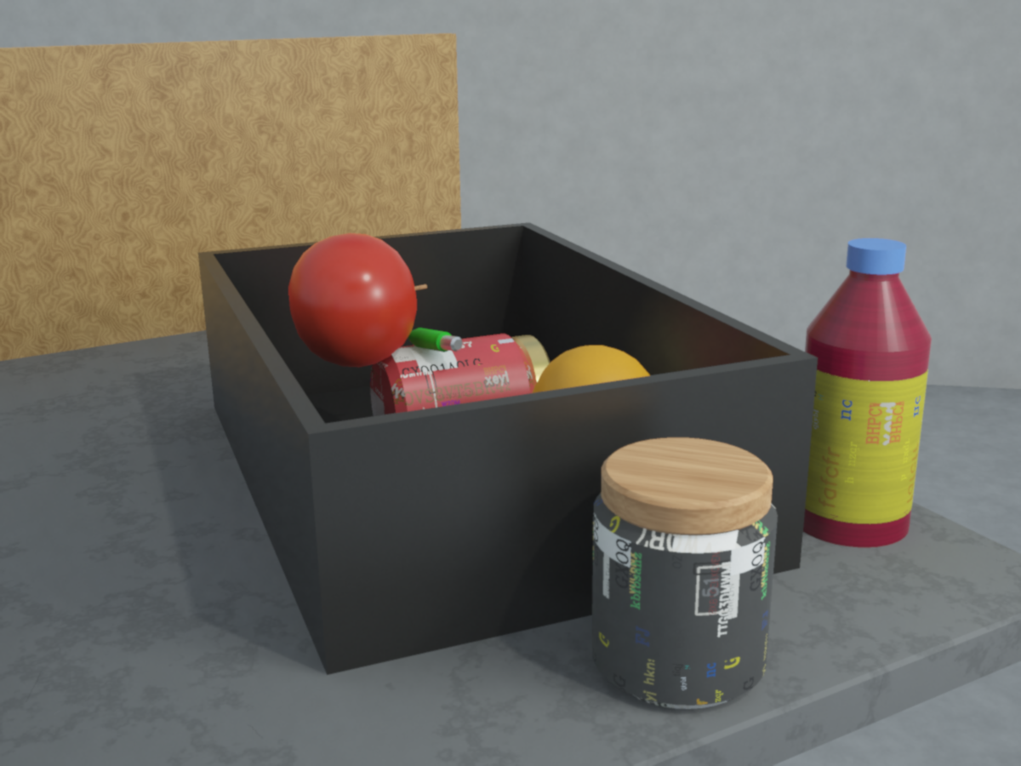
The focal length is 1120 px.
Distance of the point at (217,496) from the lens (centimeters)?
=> Around 70.2 centimeters
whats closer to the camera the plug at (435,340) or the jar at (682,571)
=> The jar
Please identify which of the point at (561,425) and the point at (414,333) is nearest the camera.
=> The point at (561,425)
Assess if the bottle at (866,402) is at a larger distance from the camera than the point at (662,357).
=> No
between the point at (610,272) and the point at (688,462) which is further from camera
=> The point at (610,272)
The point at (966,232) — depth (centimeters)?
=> Around 293.6 centimeters
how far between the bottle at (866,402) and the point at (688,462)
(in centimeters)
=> Around 15.6 centimeters
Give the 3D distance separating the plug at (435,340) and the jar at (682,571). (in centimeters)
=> Around 28.8 centimeters
